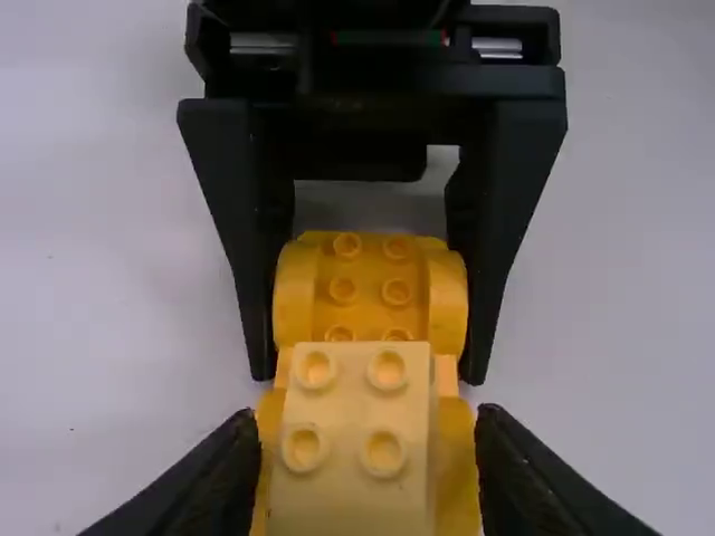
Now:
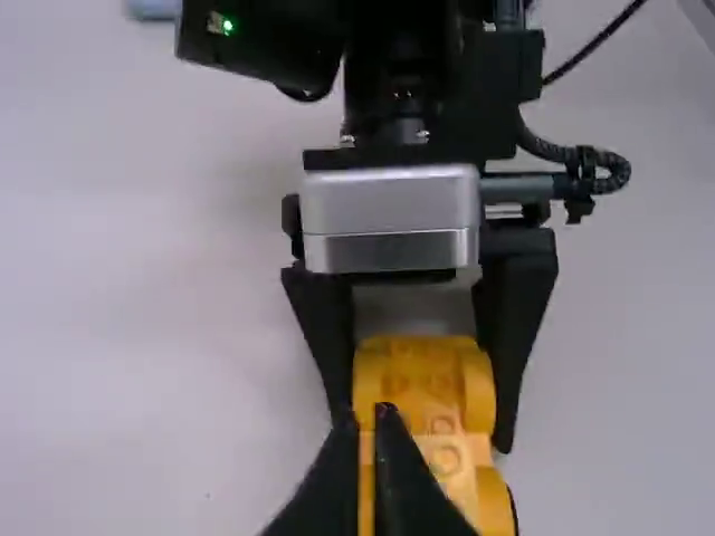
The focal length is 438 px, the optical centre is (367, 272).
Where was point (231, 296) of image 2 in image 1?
[146, 189]
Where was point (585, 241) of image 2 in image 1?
[590, 157]
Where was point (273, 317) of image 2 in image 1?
[196, 216]
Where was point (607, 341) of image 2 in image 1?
[613, 267]
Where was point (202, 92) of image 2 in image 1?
out of view
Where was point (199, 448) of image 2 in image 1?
[75, 369]
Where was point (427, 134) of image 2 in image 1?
moved
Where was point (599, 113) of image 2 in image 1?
[610, 27]
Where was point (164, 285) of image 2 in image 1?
[59, 171]
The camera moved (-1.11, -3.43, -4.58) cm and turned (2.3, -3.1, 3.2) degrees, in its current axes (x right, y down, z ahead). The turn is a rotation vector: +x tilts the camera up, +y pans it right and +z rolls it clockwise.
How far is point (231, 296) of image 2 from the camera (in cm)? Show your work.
Same point in image 1: (146, 189)
Lens distortion: small
Corrected for the turn = (146, 189) rotated by (-2.3, 3.1, -3.2) degrees = (173, 220)
Shift in y = 220 − 296 = -76 px
Pixels from centre = 220 − 272 = -52 px
Depth = (focal length × move down − pixels from centre × move ahead) / shift = (438 × (-3.43) − (-52) × (-4.58)) / (-76) = (-1502.34 − 238.16) / (-76) = -1740.5 / (-76) = 22.9 cm
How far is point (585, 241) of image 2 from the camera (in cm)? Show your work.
Same point in image 1: (590, 157)
Lens distortion: small
Corrected for the turn = (590, 157) rotated by (-2.3, 3.1, -3.2) degrees = (612, 159)
Shift in y = 159 − 241 = -82 px
Pixels from centre = 159 − 272 = -113 px
Depth = (focal length × move down − pixels from centre × move ahead) / shift = (438 × (-3.43) − (-113) × (-4.58)) / (-82) = (-1502.34 − 517.54) / (-82) = -2019.88 / (-82) = 24.6 cm
